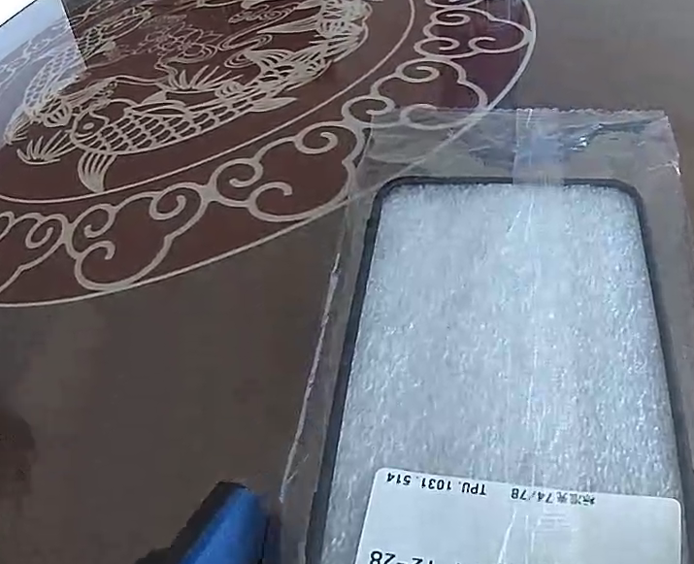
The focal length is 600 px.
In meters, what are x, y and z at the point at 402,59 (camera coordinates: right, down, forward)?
(0.020, -0.093, 0.238)

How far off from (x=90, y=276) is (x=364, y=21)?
173 millimetres

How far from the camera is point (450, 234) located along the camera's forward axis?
156 mm

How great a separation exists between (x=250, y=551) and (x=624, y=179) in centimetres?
14.2

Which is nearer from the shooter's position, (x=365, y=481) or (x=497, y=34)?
(x=365, y=481)

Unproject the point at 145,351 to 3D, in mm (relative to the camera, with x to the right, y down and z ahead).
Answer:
(-57, 18, 161)

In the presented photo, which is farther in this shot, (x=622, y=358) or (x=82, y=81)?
(x=82, y=81)

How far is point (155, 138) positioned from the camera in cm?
23.4

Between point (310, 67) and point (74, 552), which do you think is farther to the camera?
point (310, 67)

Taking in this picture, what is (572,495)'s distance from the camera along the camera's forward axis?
0.099 m

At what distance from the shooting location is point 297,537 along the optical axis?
0.110m

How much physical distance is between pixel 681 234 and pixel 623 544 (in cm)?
9.2

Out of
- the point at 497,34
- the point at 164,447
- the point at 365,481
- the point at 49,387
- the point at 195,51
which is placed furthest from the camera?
the point at 195,51

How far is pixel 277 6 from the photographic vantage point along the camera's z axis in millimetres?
306

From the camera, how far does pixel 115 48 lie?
320 millimetres

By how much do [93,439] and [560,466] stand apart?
0.116 meters

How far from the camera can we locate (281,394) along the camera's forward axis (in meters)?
0.142

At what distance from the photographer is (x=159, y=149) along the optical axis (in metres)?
0.227

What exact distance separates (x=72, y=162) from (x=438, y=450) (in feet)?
0.679

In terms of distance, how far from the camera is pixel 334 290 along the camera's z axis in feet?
0.525

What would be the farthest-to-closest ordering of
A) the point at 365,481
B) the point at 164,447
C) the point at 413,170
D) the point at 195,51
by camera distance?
1. the point at 195,51
2. the point at 413,170
3. the point at 164,447
4. the point at 365,481

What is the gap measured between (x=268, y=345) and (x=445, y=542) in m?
0.073

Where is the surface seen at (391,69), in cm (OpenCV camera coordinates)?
(1.5, -8.7, 23.3)
